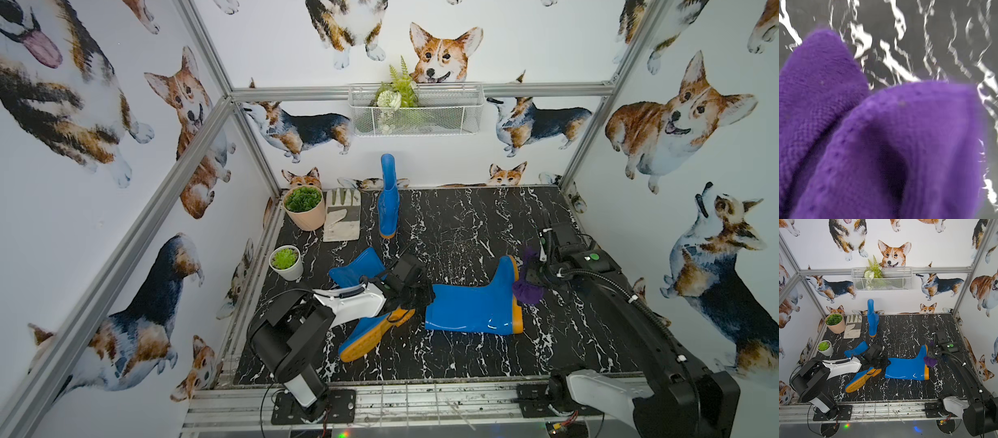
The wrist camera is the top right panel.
[request] How far from the spot at [990, 210] is the spot at [903, 13]? Give it in cm.
[reply] Approx. 25.6 cm.
[request] Find the depth of the spot at [990, 210]. Give it in cm.
[reply] Approx. 25.5 cm.
[request] From where this photo was taken, how far away is the spot at [903, 13]? Give it in cm.
[reply] Approx. 24.3 cm.
[request] how far away is the spot at [988, 79] from the camera in this shot
Give it in cm.
[reply] Approx. 25.3 cm.
[request] The spot at [979, 36]: less than 20 cm from camera? Write 1 for yes and 0 for no.
[reply] 0
[request] how far the spot at [960, 6] from the spot at [987, 31]
Give it in cm.
[reply] Approx. 4.4 cm.
[request] At what distance from the camera does the spot at [992, 8] appear? Give it in cm.
[reply] Approx. 25.3 cm.
